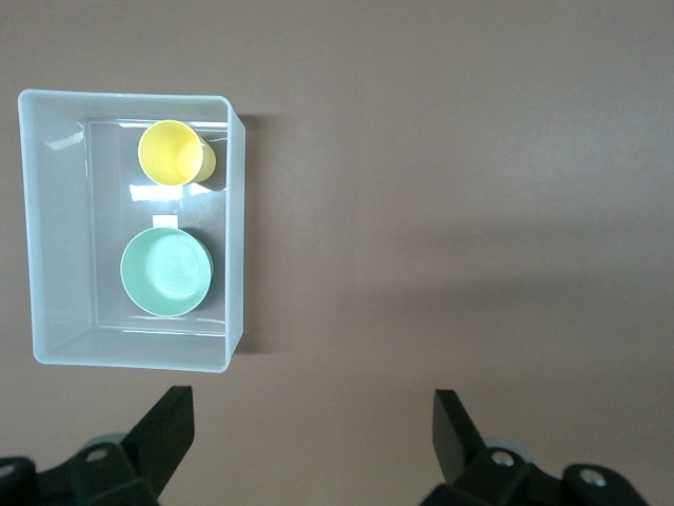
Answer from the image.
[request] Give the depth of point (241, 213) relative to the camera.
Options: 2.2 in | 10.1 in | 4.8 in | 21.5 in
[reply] 21.5 in
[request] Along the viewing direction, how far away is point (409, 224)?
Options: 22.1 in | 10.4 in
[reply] 22.1 in
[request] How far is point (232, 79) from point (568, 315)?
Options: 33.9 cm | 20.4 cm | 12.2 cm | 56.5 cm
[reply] 56.5 cm
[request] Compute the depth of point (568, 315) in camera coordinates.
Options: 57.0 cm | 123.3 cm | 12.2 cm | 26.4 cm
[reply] 57.0 cm
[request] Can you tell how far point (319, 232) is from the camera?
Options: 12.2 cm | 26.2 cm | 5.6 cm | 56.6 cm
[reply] 56.6 cm
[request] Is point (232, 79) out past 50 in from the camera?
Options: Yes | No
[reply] No
